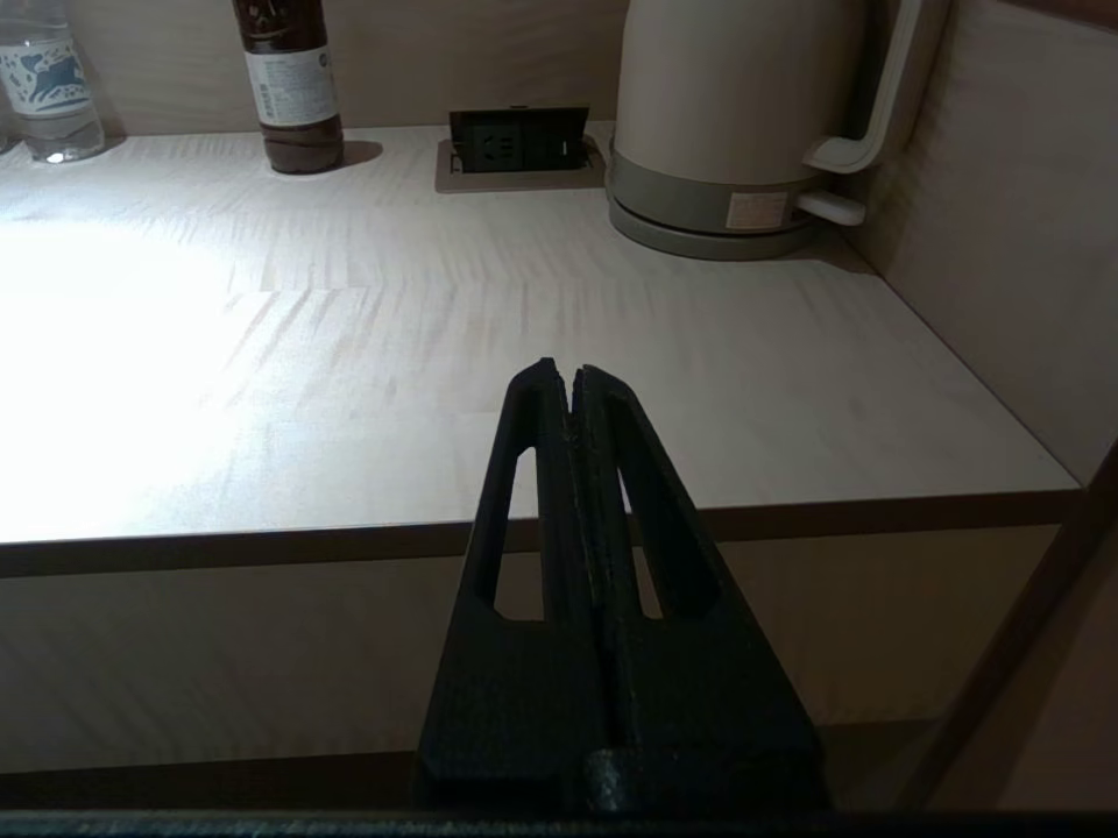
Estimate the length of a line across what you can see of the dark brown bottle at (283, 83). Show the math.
Real span ≈ 5.9 cm
Edge pixels: (253, 89), (331, 76)
Span in pixels = √((331 - 253)² + (89 - 76)²) = 79 px
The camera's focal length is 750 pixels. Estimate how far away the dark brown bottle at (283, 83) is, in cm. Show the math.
Distance = focal length × real span / span in pixels = 750 × 5.9 / 79 = 56.0 cm
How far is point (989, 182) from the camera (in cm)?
34.3
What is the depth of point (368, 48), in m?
0.66
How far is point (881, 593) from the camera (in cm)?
31.6
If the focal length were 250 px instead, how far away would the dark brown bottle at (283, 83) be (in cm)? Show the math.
Distance = focal length × real span / span in pixels = 250 × 5.9 / 79 = 18.7 cm
